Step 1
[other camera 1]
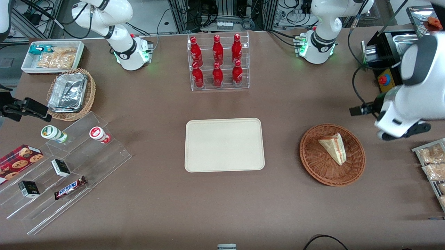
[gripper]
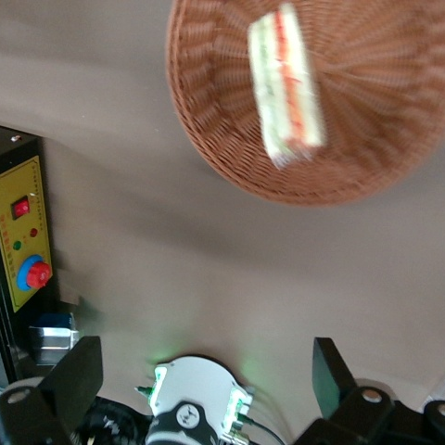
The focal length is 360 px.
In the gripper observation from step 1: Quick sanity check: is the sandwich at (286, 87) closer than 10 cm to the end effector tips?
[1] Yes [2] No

2

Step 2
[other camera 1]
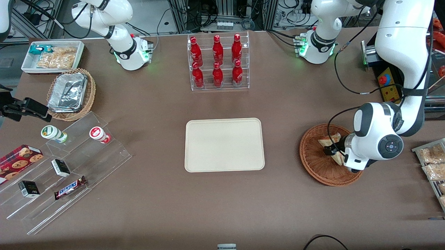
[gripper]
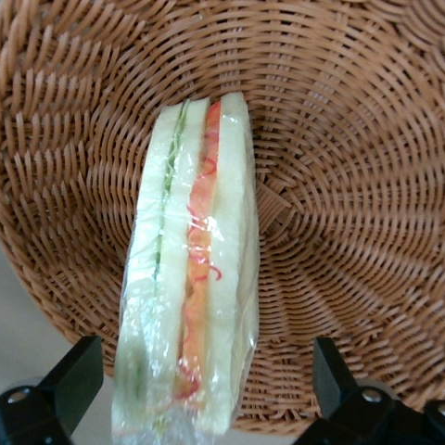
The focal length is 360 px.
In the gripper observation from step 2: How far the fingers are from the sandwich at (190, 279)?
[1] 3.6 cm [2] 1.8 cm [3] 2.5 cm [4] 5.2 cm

1

